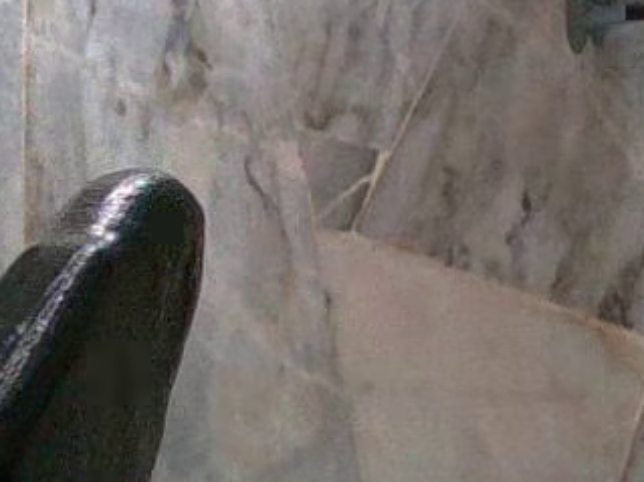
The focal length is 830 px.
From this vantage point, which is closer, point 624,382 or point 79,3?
point 624,382

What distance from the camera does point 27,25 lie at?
1.00m

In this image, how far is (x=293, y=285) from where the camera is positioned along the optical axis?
0.79 meters

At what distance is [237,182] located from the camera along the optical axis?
0.85 metres

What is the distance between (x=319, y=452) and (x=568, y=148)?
14.36 inches

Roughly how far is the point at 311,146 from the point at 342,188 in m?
0.06

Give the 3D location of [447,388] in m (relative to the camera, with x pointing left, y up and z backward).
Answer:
(-0.110, -0.128, -0.716)

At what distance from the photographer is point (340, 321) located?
76.2 cm

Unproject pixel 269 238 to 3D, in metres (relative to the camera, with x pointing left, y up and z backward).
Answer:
(0.050, 0.003, -0.813)

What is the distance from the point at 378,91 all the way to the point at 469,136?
0.11m

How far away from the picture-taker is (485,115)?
2.647 ft

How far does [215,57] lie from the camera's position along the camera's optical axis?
918 millimetres

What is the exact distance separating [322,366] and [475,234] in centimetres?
18.5

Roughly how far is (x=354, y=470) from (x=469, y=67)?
41.5 cm

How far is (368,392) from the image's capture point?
0.73 meters

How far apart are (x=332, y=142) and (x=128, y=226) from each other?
0.76m

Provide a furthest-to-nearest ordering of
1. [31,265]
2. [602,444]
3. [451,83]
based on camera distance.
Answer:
[451,83] > [602,444] > [31,265]

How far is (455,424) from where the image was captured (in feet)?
2.31

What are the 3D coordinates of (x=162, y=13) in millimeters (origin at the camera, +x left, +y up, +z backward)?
(185, 267, -962)

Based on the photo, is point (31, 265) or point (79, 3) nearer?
point (31, 265)

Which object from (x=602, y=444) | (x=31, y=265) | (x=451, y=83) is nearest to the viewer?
(x=31, y=265)

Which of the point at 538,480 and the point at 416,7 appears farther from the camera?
the point at 416,7

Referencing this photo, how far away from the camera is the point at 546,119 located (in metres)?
0.79
